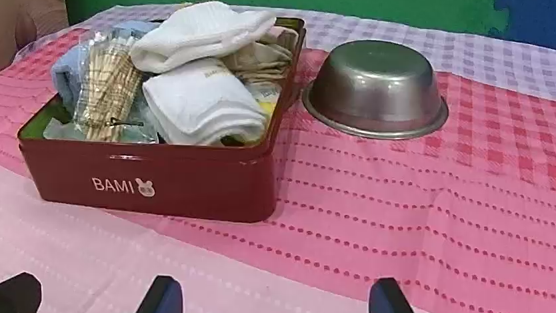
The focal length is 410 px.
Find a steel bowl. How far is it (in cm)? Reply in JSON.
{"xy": [375, 91], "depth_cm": 29.9}
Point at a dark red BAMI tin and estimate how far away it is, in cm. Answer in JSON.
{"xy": [155, 177], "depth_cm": 22.4}
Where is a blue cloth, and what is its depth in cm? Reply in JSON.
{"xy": [69, 77], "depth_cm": 26.9}
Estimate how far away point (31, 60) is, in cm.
48.0
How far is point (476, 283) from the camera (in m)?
0.190
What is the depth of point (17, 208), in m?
0.248
